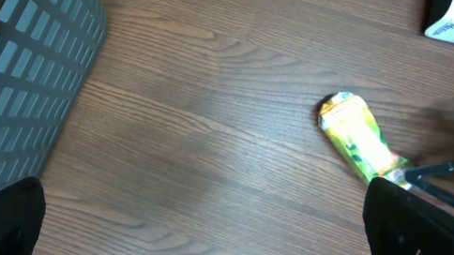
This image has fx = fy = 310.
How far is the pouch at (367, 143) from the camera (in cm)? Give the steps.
True size ≈ 5.4 cm
Edges: (346, 160), (381, 134)
Size in the image = √((381 - 346)² + (160 - 134)²) = 44 px
Depth = focal length × true size / size in the image = 310 × 5.4 / 44 = 38.0 cm
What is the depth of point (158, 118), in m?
0.438
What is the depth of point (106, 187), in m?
0.425
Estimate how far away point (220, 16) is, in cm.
45.9
